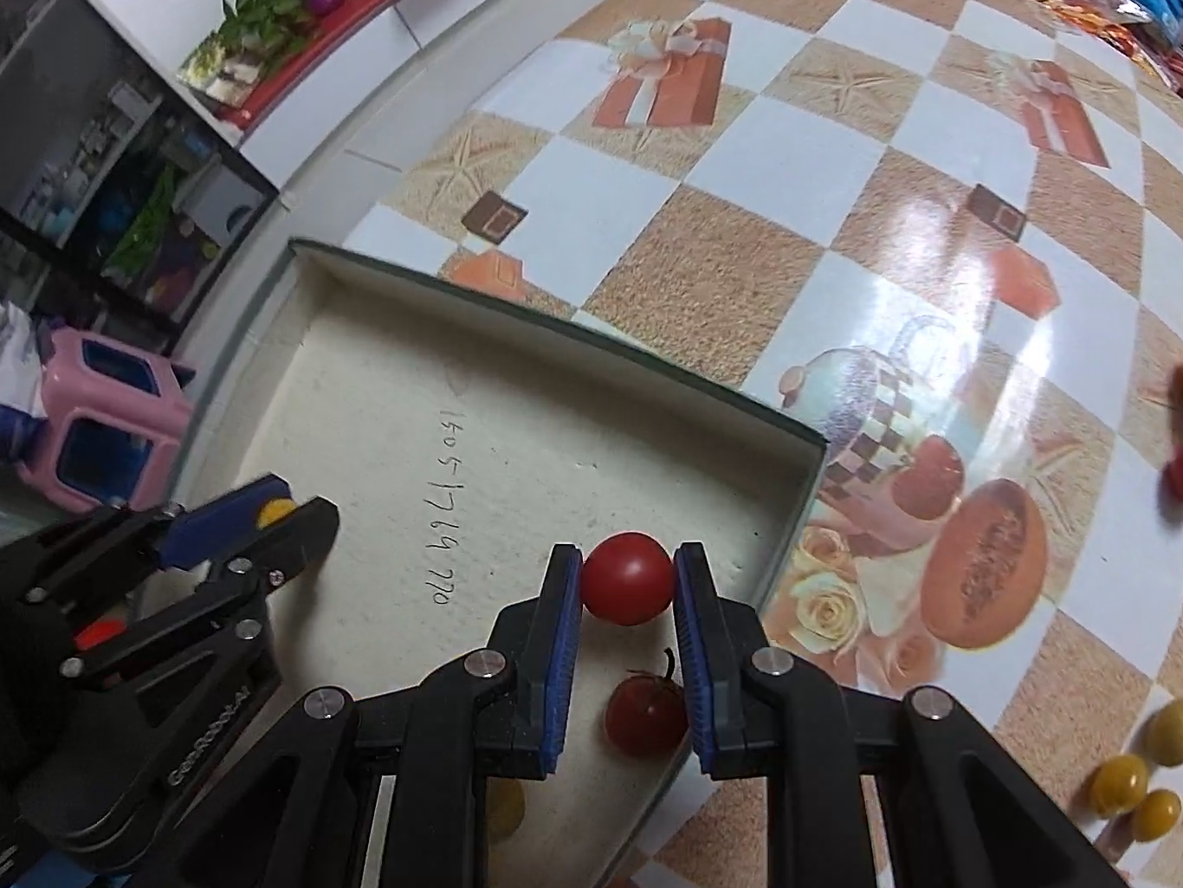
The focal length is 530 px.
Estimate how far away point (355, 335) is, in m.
0.192
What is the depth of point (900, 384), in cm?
15.2
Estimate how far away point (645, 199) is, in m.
0.192
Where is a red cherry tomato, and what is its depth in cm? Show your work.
Location: (625, 577)
Edges: (627, 533), (627, 625)
Apparent size = 625 − 533 = 92 px
Real size ≈ 2.0 cm
Distance from the camera = focal length × real size / apparent size = 530 × 2.0 / 92 = 11.5 cm
